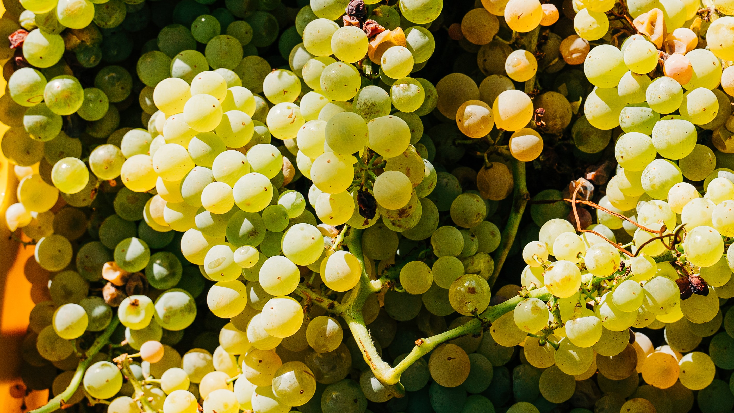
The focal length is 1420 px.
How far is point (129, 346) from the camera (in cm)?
54.8
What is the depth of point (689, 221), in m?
0.505
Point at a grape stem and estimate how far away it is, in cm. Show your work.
Pixel: (421, 345)
Endpoints: (346, 325), (550, 295)
Span in pixels = sqrt((550 - 346)^2 + (325 - 295)^2) = 206 px
True span ≈ 7.2 cm
Distance from the camera = focal length * true span / span in pixels = 1420 * 7.2 / 206 = 49.6 cm
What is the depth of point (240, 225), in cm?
51.3
